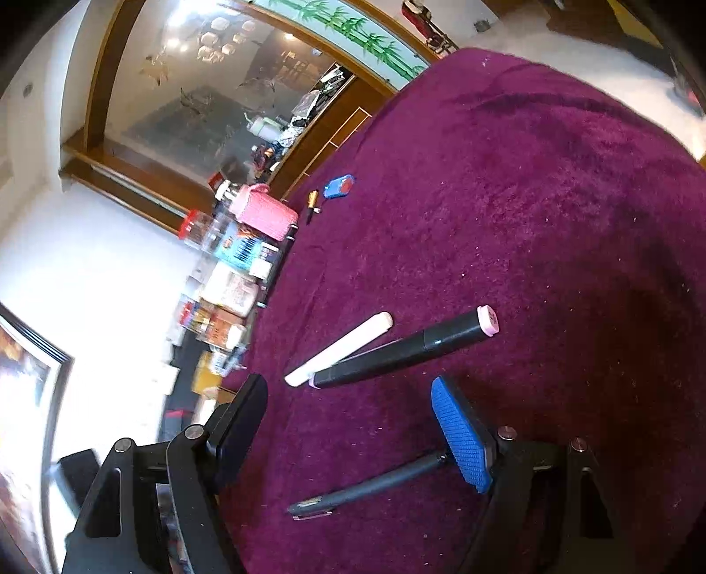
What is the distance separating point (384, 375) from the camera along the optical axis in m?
0.169

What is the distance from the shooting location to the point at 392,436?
0.141 m

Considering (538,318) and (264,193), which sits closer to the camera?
(538,318)

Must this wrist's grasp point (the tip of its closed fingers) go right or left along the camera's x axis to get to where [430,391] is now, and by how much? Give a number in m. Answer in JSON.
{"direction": "right", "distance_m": 0.042}

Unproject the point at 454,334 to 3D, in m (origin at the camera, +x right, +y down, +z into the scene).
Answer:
(0.052, 0.015, 0.125)

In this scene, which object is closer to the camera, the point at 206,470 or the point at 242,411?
the point at 206,470

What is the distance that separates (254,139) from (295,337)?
1.358 meters

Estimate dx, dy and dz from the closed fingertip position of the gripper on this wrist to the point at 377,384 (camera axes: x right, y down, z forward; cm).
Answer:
(1.7, 1.6, 4.2)

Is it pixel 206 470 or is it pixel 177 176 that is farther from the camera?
pixel 177 176

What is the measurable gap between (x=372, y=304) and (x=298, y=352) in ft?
0.385

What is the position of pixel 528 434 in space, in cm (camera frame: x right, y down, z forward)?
(7.3, 5.3, 8.3)

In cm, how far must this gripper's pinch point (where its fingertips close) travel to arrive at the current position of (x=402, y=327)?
6.2

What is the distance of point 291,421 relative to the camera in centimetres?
23.9

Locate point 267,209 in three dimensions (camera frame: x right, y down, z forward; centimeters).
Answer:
(-17.3, -20.0, 53.3)

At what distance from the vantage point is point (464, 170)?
0.617 feet

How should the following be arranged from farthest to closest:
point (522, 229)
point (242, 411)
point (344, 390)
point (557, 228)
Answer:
point (344, 390) → point (522, 229) → point (557, 228) → point (242, 411)

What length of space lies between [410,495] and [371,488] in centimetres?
2.5

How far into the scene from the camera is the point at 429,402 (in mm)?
132

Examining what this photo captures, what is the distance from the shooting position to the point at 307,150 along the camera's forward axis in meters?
1.075

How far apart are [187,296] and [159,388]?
3.846 feet

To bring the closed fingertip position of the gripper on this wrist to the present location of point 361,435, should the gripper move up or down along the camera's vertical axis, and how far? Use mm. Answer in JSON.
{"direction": "down", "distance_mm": 48}

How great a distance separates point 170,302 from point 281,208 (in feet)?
5.036

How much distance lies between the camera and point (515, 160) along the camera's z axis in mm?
145

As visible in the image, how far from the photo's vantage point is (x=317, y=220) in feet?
1.477

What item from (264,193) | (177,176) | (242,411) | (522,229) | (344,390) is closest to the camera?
(242,411)

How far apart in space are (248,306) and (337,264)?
0.336 metres

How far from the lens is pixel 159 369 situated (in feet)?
4.512
